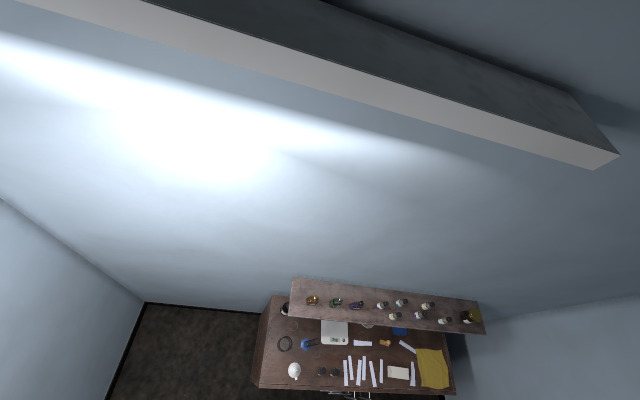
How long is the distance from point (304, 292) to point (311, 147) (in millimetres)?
900

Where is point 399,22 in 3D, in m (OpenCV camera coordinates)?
(0.102, -0.228, 0.324)

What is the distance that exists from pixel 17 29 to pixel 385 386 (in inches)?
74.48

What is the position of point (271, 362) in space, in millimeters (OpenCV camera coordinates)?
(-262, 877, 1362)

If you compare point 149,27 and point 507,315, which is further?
point 507,315

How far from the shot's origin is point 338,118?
45.2cm

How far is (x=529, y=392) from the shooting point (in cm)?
159.1

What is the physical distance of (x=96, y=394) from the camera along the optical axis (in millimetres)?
1516

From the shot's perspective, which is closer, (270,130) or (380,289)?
(270,130)

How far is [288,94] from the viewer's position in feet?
1.37

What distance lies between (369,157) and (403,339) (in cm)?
153.6

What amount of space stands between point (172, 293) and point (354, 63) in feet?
6.30

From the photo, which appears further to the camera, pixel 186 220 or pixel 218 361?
pixel 218 361

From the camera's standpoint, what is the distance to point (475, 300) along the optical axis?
4.818 feet

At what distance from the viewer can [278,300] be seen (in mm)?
1537

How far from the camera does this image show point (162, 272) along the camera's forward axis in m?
1.29

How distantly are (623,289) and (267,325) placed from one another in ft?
5.80

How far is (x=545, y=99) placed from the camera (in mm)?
347

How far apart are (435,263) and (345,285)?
47.5 cm

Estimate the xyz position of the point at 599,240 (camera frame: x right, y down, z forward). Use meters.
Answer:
(0.873, 0.127, 0.788)

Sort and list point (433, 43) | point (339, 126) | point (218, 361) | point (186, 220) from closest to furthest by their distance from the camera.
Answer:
point (433, 43)
point (339, 126)
point (186, 220)
point (218, 361)

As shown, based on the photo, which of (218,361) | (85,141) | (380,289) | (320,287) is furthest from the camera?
(218,361)

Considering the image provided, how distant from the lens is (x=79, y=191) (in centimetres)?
69.3
